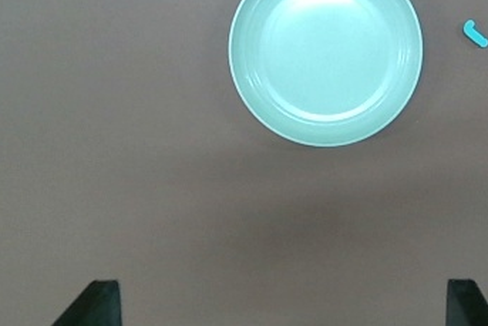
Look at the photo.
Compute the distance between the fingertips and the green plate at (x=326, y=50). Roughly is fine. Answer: 43 centimeters
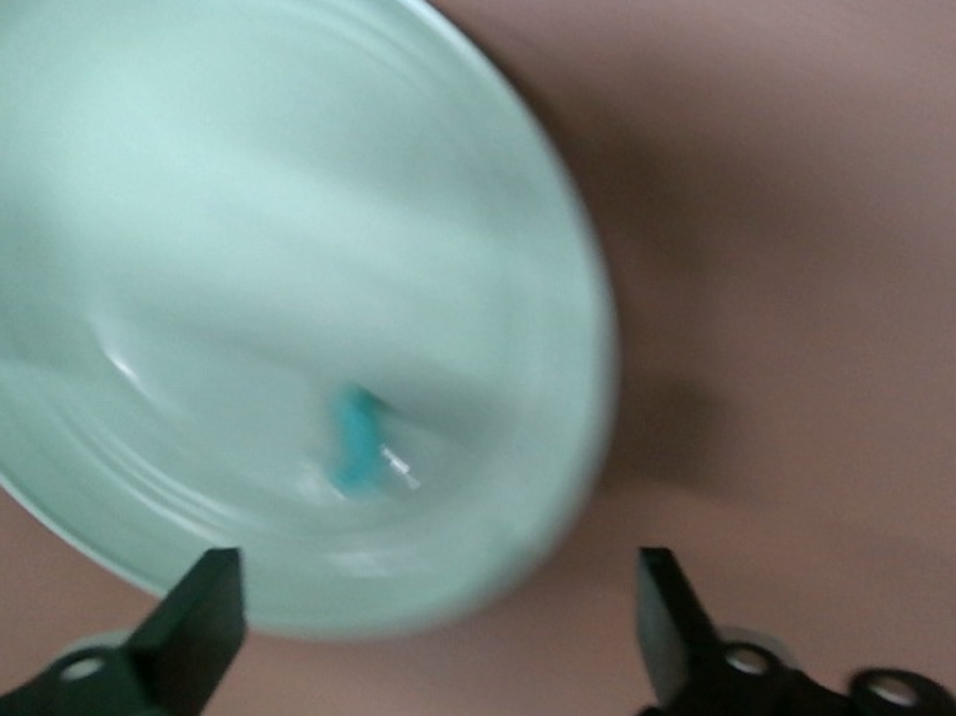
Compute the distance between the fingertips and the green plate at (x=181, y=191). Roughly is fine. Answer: 12 centimeters
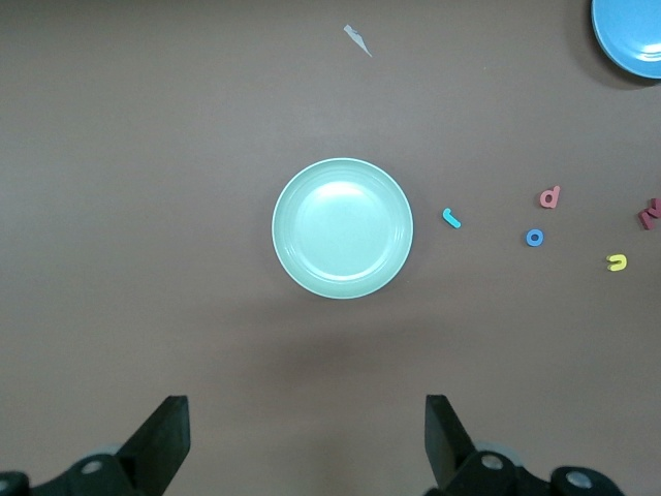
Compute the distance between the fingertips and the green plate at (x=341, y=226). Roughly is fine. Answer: 43 centimeters
